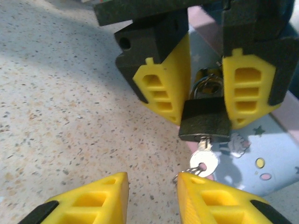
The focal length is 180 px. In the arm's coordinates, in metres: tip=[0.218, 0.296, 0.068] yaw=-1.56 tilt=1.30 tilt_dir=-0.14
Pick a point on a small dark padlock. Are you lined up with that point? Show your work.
Small dark padlock: pixel (204, 118)
Going straight down, the gripper lands at: (114, 214)
Offset right in the picture ≈ 0.024 m
Offset up in the picture ≈ 0.037 m
Picture right, in the arm's axes = (cos(yaw), sin(yaw)) = (cos(-1.56), sin(-1.56)) = (0.011, -1.000)
Picture up, in the arm's axes = (-sin(yaw), cos(yaw)) = (1.000, 0.011)
Move = offset right × picture right + offset up × picture up = 0.024 × (0.011, -1.000) + 0.037 × (1.000, 0.011) = (0.037, -0.024) m
Target = tip + move = (0.218, 0.296) + (0.037, -0.024) = (0.255, 0.272) m
Distance to move = √(0.037² + (-0.024)²) = 0.044 m
Lined up (within 0.02 m)? 0.044 ≥ 0.02, so no
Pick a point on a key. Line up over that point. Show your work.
Key: pixel (205, 161)
Going straight down, the gripper lands at: (114, 214)
Offset right in the picture ≈ 0.031 m
Offset up in the picture ≈ 0.016 m
Picture right, in the arm's axes = (cos(yaw), sin(yaw)) = (cos(-1.56), sin(-1.56)) = (0.011, -1.000)
Picture up, in the arm's axes = (-sin(yaw), cos(yaw)) = (1.000, 0.011)
Move = offset right × picture right + offset up × picture up = 0.031 × (0.011, -1.000) + 0.016 × (1.000, 0.011) = (0.016, -0.031) m
Target = tip + move = (0.218, 0.296) + (0.016, -0.031) = (0.234, 0.265) m
Distance to move = √(0.016² + (-0.031)²) = 0.035 m
Lined up before the move (within 0.02 m)? 0.035 ≥ 0.02, so no
